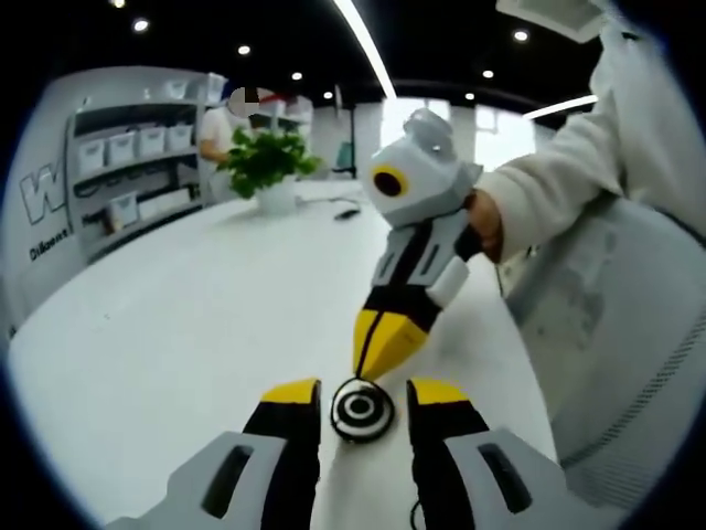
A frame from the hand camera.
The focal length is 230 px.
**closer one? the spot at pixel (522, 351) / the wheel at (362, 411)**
wheel at (362, 411)

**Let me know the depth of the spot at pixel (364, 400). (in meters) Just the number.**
0.140

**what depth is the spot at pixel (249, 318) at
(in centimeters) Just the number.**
24.7

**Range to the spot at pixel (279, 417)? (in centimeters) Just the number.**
7.2

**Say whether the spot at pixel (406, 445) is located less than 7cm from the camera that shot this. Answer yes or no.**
No

